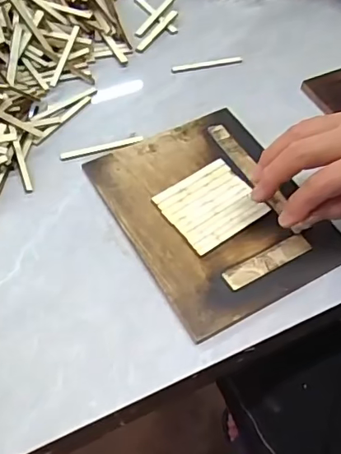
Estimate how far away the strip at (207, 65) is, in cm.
57.1
